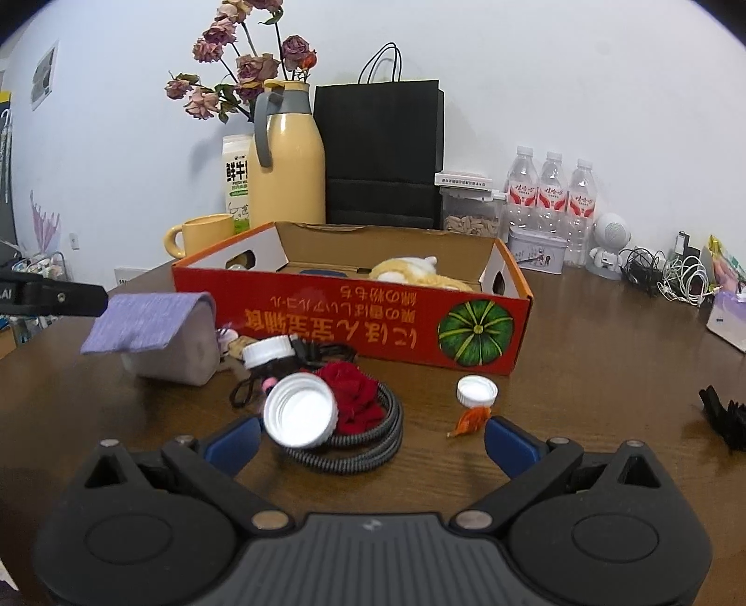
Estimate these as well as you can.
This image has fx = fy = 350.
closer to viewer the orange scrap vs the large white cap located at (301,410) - The large white cap.
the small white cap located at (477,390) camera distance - 24.0cm.
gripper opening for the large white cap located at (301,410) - 4.1cm.
